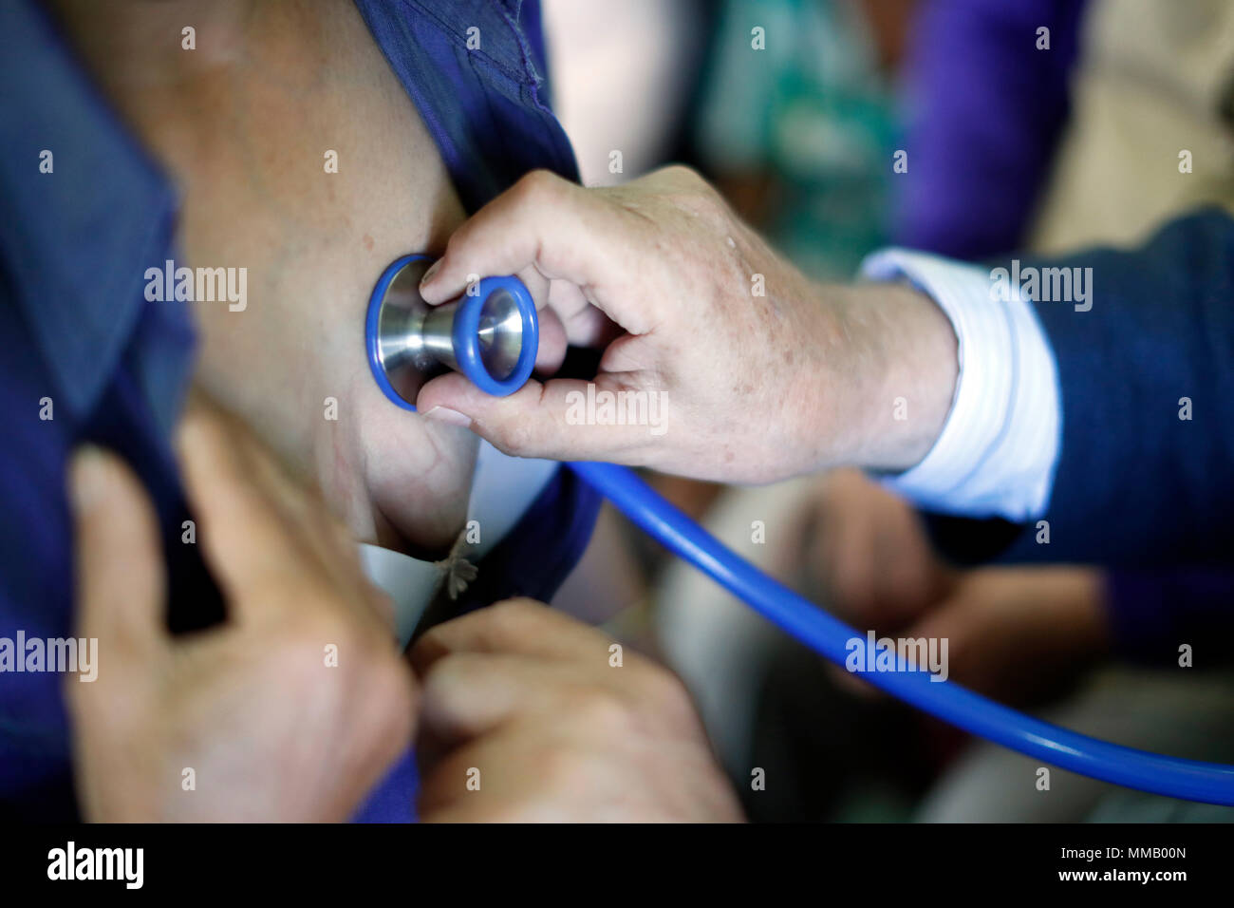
- Hey, which is nearer the camera, the metal stethoscope bell or the white shirt cuff? Use a full sentence.
- Of the metal stethoscope bell and the white shirt cuff, nearest the camera position is the metal stethoscope bell.
- Am I right that the metal stethoscope bell is wider than 60 millimeters?
- no
- For a two-finger grasp, how wide is the white shirt cuff? Use a full sentence.
- To fit around the white shirt cuff, the fingers should spread 86 millimeters.
